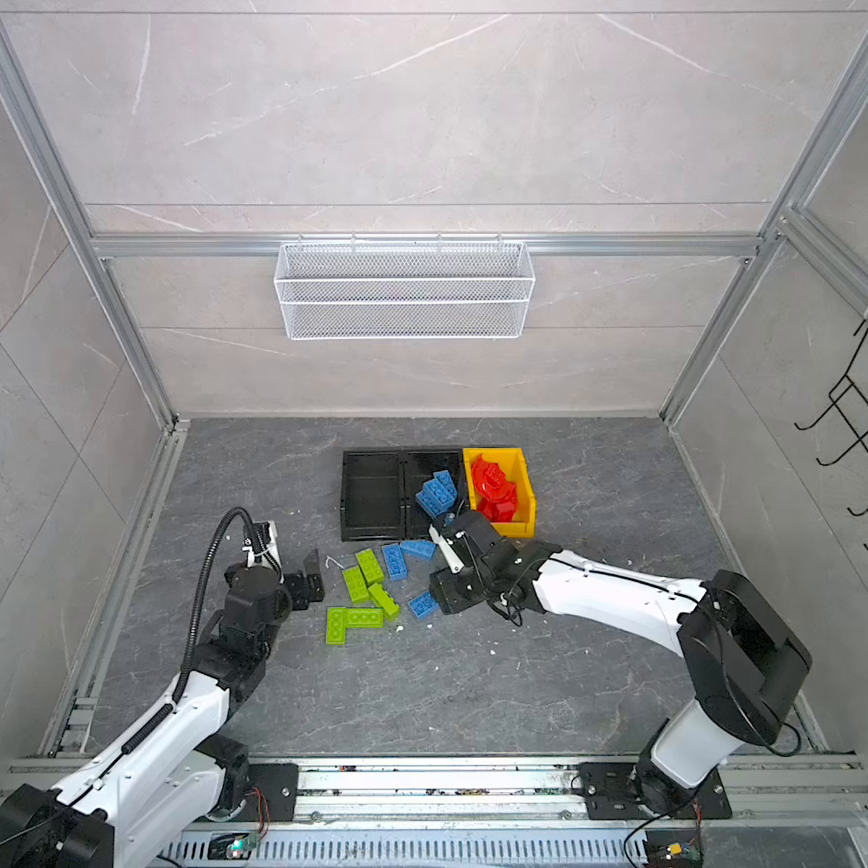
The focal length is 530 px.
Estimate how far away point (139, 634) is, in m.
0.907
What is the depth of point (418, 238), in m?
0.914
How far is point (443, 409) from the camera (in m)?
1.258
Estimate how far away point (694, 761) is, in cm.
59.3
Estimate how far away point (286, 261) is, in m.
0.936
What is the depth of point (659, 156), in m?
0.846
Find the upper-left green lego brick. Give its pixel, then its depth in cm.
(359, 592), 93.5 cm
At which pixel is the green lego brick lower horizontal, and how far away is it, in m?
(354, 618), 0.914 m
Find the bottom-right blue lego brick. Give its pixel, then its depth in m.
(443, 478), 1.085 m
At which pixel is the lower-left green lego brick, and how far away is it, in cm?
(335, 618), 92.0 cm
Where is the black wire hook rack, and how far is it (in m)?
(862, 427), 0.767 m
